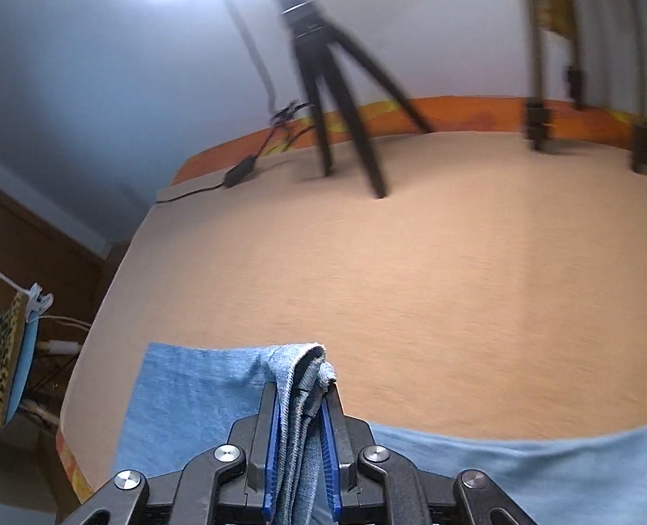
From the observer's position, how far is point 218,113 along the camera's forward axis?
1.643ft

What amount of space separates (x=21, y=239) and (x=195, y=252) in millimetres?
1500

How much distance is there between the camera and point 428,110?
0.345m

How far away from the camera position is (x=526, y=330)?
181mm

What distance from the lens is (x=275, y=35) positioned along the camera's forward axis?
1.120ft

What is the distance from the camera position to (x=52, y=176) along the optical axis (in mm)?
933

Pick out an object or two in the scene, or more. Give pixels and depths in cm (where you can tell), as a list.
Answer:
- pants [554, 487]
- tan-covered bed [448, 266]: 23.1 cm

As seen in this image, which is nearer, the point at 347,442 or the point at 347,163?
the point at 347,442

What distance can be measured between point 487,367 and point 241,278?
24.4 centimetres

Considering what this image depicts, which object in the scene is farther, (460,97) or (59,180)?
(59,180)

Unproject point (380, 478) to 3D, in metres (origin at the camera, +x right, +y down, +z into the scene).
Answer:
(0.015, 0.053, 0.066)

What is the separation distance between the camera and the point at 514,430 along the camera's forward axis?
15.0 cm

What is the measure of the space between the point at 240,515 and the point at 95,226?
1.729m

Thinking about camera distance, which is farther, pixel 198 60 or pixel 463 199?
pixel 198 60

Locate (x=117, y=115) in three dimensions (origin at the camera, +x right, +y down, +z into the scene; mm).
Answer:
(-436, -342, 548)

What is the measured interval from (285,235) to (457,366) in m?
0.211

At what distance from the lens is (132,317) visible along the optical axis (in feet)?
1.299

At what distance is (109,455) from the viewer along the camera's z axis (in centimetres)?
27.3
